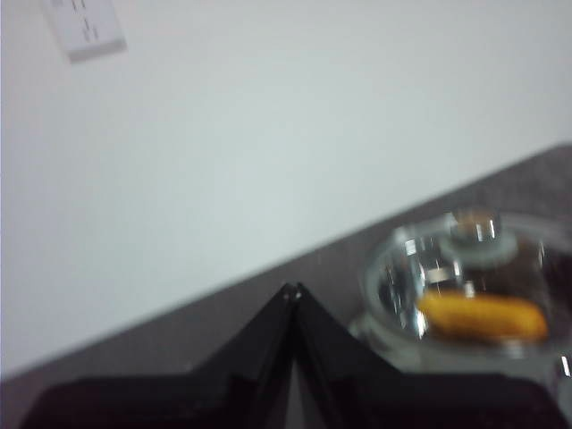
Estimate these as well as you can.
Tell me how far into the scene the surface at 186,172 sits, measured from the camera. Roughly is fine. about 28 inches
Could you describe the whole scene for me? The view is tilted and a little blurry, with a plain pale wall above a dark surface. A silvery pot with a clear lid sits on the right, along with an elongated yellow-orange object. Dark gripper fingers come in from the bottom, and part of a white fitting shows on the wall at the upper left.
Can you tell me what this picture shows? A dark gripper reaches toward a silvery pot with a clear lid and a yellow-orange object, on a dark surface in front of a pale wall.
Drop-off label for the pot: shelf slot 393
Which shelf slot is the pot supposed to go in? Shelf slot 393
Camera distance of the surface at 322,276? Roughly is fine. about 29 inches
